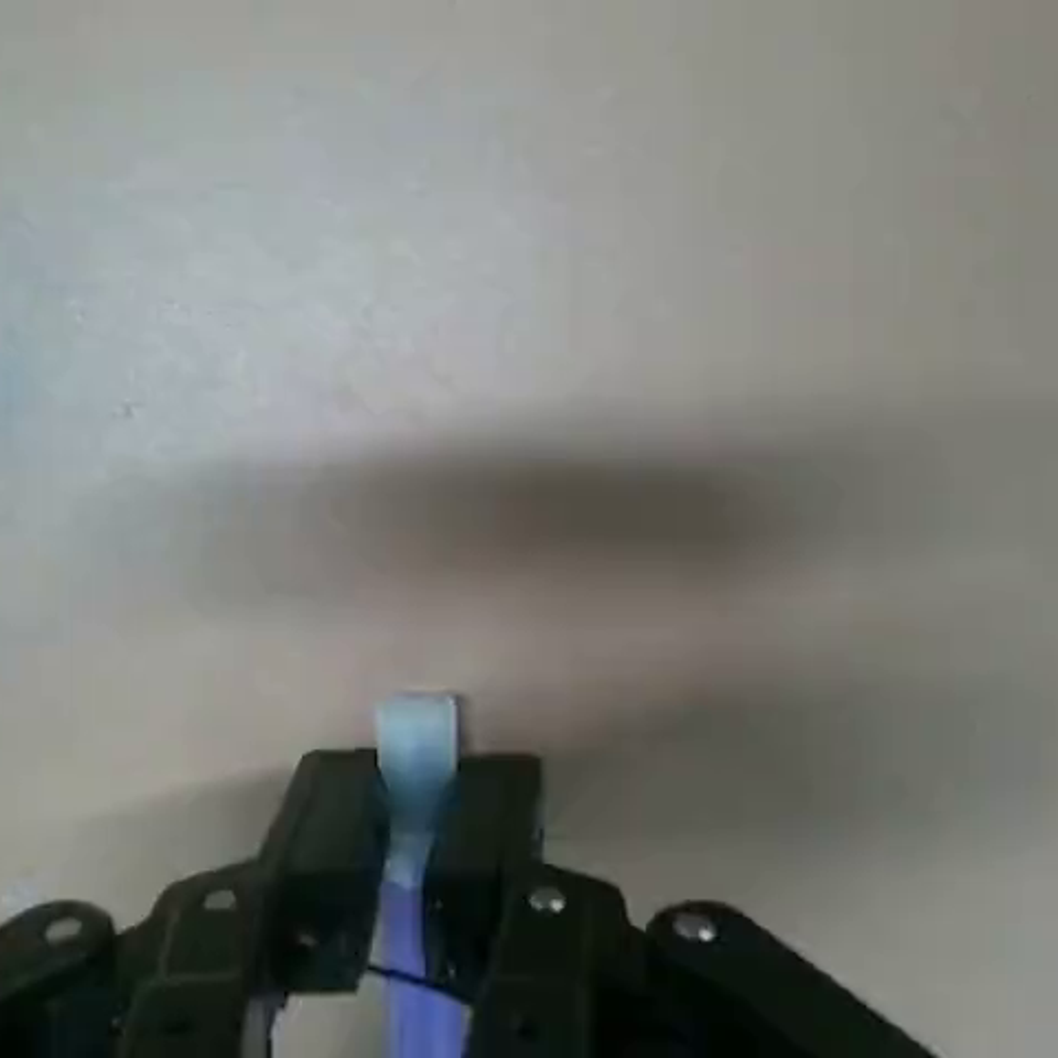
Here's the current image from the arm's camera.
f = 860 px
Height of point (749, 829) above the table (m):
0.000
